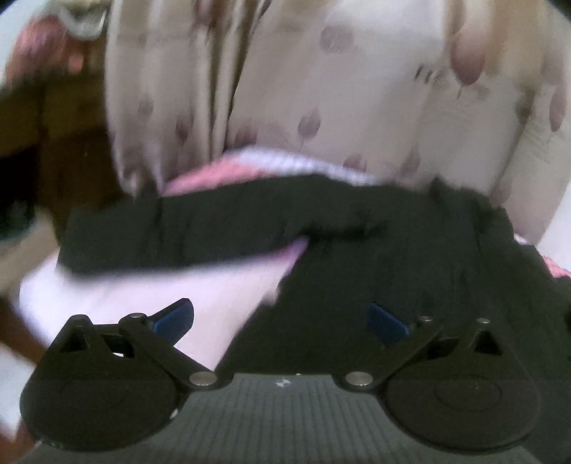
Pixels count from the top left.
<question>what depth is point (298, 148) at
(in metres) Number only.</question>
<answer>0.647</answer>
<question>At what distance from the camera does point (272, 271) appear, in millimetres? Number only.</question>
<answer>281</answer>
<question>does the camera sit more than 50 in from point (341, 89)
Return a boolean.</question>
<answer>false</answer>
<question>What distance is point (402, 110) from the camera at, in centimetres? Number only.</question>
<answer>50.8</answer>
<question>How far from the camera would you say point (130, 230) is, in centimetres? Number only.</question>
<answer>25.7</answer>
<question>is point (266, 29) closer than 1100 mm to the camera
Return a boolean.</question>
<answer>true</answer>
